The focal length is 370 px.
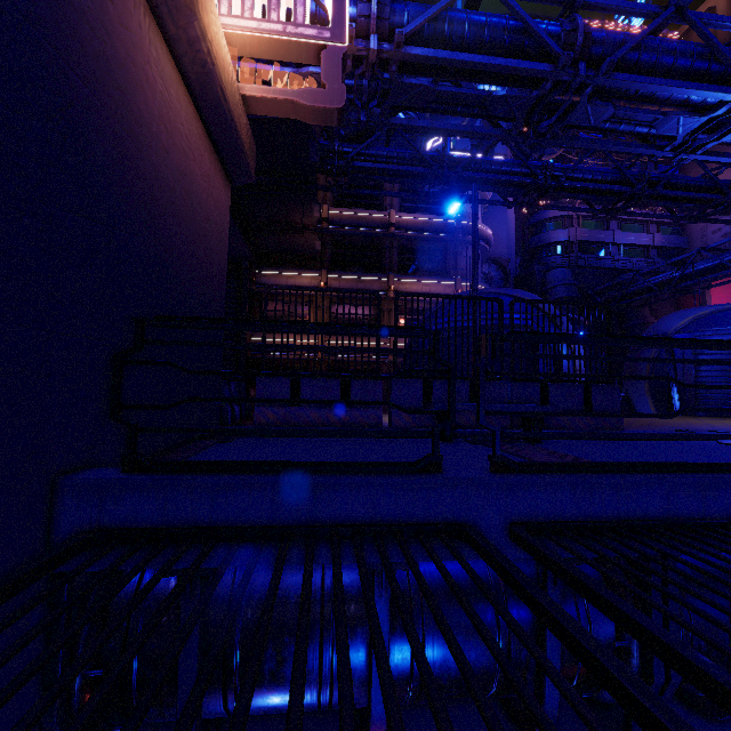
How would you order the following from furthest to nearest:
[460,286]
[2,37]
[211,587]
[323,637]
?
[460,286], [323,637], [2,37], [211,587]

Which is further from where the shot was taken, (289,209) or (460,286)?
(460,286)

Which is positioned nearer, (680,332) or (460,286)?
(680,332)

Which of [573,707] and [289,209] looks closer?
[573,707]

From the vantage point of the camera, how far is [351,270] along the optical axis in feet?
88.7

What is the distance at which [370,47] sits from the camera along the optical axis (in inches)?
319

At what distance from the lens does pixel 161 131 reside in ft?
13.8

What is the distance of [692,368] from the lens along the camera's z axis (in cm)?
1591

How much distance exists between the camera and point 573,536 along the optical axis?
284 centimetres

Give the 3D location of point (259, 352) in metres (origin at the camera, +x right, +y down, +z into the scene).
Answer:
(-7.36, -0.92, 25.47)

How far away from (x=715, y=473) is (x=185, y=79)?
7459 millimetres

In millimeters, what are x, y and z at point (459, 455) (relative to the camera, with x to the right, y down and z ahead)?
(1286, 1224, 4988)

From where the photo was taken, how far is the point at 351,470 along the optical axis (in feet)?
10.1

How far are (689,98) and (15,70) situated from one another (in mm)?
14482

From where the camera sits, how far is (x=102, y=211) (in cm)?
315

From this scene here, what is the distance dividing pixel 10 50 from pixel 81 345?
1.90m

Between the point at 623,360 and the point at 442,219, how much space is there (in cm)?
2629

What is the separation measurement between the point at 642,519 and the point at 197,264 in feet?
20.1

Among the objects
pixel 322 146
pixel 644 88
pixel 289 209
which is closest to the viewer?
pixel 644 88

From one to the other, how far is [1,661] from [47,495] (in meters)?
1.49

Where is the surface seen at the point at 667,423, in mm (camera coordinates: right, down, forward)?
(9053, 1729, 10953)

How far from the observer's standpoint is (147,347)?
159 inches

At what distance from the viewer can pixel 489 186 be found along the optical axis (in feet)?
59.0
